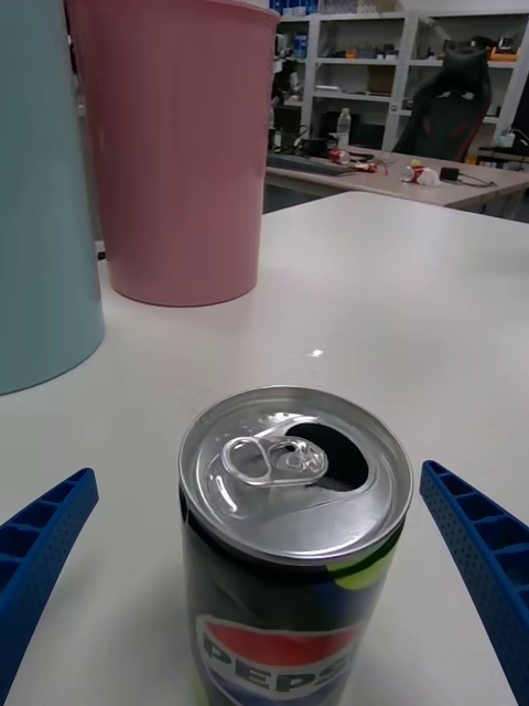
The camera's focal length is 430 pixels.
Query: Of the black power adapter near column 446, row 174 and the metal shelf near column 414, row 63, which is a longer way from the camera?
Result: metal shelf
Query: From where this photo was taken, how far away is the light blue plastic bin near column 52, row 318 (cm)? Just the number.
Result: 27.0
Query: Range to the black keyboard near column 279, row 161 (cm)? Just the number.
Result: 173.1
